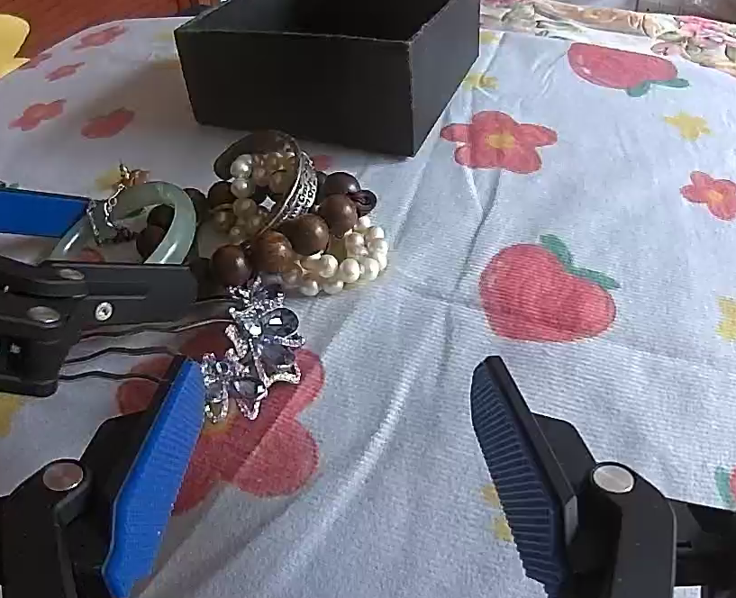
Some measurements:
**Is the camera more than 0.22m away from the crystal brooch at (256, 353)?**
no

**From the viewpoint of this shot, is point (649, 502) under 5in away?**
yes

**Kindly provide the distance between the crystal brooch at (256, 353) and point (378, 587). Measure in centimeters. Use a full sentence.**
From the crystal brooch at (256, 353) to point (378, 587) it is 7.4cm.

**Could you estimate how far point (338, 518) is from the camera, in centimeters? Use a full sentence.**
From the lens, point (338, 518) is about 13.7cm away.

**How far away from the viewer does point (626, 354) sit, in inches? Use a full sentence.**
The camera is separated from point (626, 354) by 6.5in.

